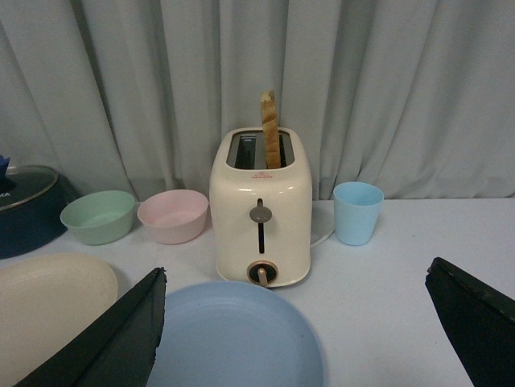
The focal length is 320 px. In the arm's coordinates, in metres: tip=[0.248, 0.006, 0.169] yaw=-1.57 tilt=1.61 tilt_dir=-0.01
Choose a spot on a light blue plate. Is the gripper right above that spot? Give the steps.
Light blue plate: pixel (234, 339)
Where the gripper would land: below the picture
Offset right in the picture ≈ -0.042 m
Offset up in the picture ≈ 0.168 m
Picture right, in the arm's axes = (cos(yaw), sin(yaw)) = (cos(-1.57), sin(-1.57)) = (0.001, -1.000)
Picture up, in the arm's axes = (-sin(yaw), cos(yaw)) = (1.000, 0.001)
Move = offset right × picture right + offset up × picture up = -0.042 × (0.001, -1.000) + 0.168 × (1.000, 0.001) = (0.168, 0.042) m
New position = tip + move = (0.248, 0.006) + (0.168, 0.042) = (0.416, 0.048) m
Length of the move = √(0.168² + 0.042²) = 0.173 m
Lined up (within 0.02 m)? 0.173 ≥ 0.02, so no
